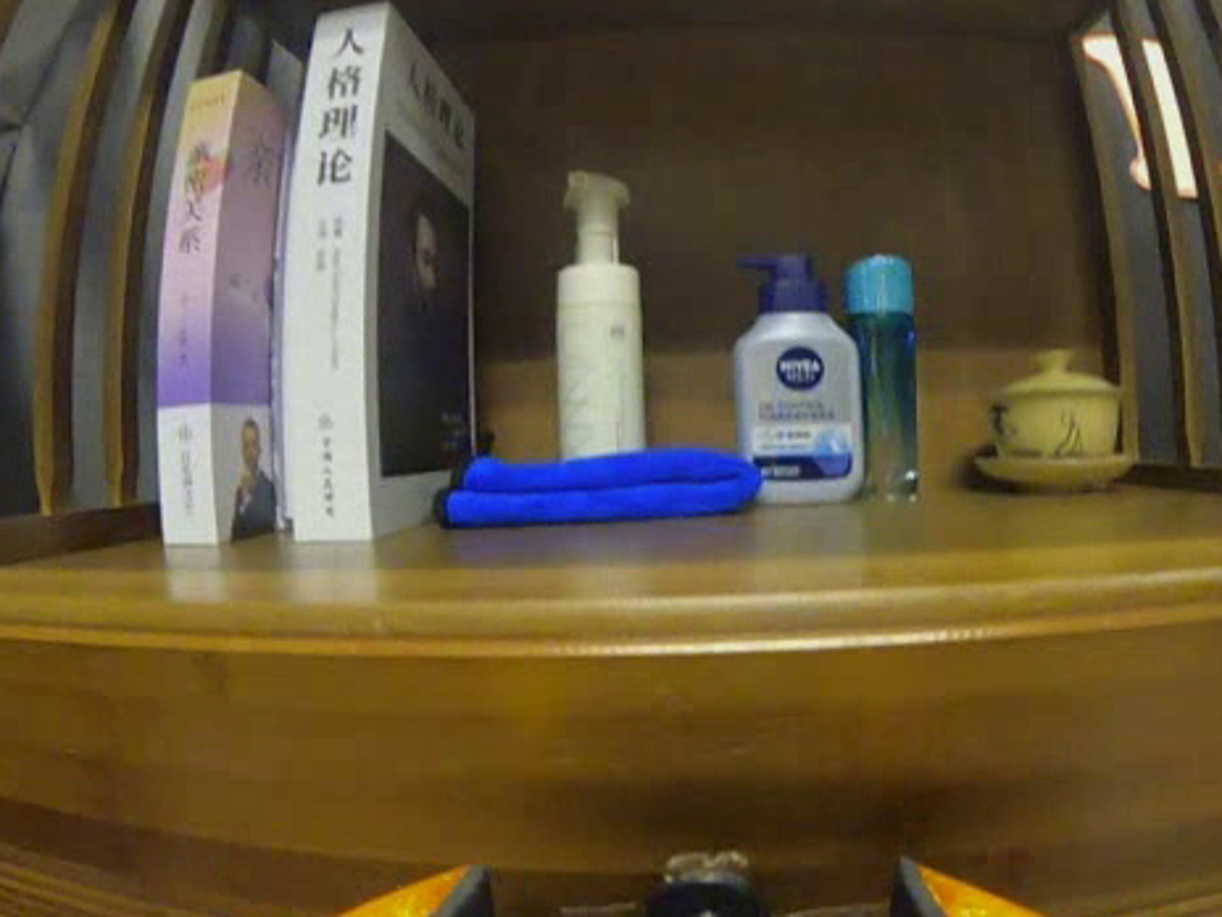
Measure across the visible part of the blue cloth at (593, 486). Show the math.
Physical size ≈ 13.7 cm
Opposite edges: (440, 496), (760, 477)
Size in the image = sqrt((760 - 440)^2 + (496 - 477)^2) = 321 px
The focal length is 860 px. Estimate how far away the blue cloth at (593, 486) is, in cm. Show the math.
Distance from the camera = focal length * physical size / size in the image = 860 * 13.7 / 321 = 36.7 cm
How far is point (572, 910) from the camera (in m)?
0.169
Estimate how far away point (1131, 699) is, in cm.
16.7
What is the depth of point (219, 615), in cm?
17.3
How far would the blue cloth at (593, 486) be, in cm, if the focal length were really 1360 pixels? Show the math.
Distance from the camera = focal length * physical size / size in the image = 1360 * 13.7 / 321 = 58.0 cm
